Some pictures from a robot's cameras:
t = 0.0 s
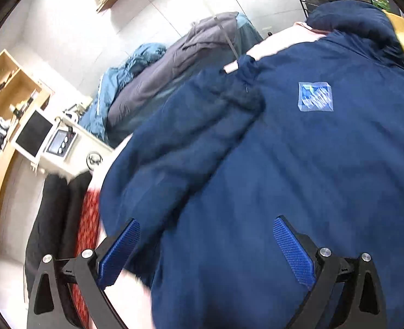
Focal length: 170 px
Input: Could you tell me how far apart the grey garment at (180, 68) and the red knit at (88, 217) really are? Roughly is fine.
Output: 79 cm
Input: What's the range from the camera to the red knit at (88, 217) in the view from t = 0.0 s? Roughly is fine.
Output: 35 cm
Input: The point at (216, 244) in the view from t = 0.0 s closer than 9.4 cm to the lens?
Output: no
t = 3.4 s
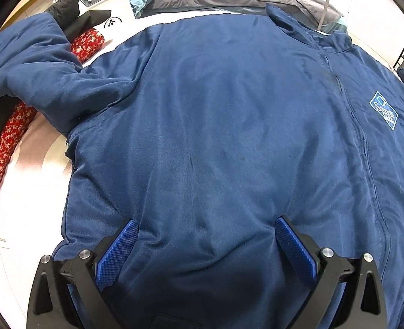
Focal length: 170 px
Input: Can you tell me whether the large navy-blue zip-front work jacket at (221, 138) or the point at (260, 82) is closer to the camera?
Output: the large navy-blue zip-front work jacket at (221, 138)
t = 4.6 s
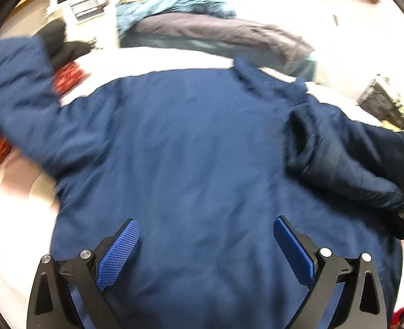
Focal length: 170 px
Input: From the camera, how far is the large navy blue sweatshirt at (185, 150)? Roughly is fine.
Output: 19 cm
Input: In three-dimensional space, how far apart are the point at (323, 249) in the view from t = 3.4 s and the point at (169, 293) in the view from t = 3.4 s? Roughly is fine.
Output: 10 cm
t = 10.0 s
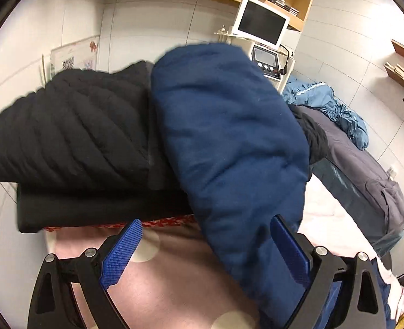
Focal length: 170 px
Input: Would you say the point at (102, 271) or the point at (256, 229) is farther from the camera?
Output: the point at (256, 229)
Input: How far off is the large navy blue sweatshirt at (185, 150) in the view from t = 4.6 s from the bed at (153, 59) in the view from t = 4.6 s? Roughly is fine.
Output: 32 cm
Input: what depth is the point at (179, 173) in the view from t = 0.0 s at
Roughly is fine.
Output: 25 cm
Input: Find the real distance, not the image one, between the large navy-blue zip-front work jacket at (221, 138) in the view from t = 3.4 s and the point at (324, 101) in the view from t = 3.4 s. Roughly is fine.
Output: 12 cm
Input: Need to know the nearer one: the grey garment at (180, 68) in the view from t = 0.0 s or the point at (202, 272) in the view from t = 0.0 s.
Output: the point at (202, 272) in the view from t = 0.0 s
